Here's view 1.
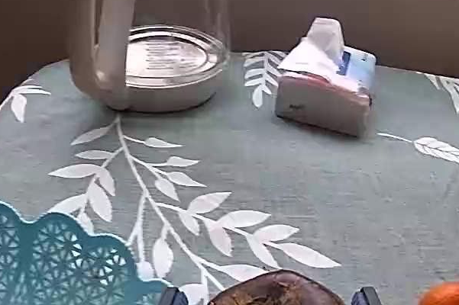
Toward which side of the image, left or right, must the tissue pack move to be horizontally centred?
left
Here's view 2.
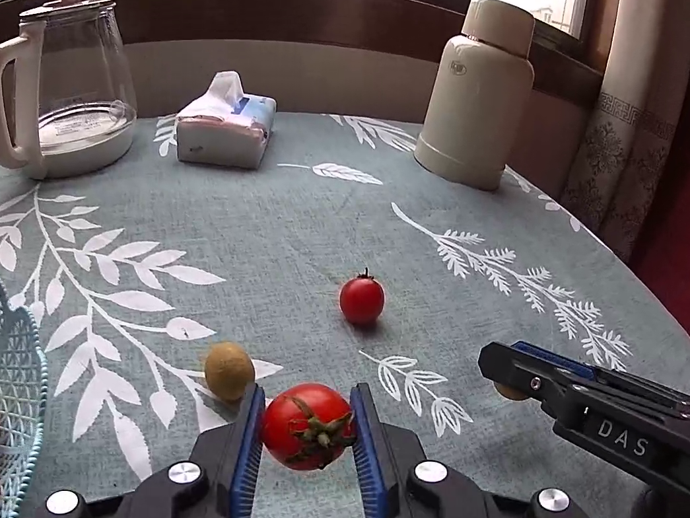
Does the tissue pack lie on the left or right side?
left
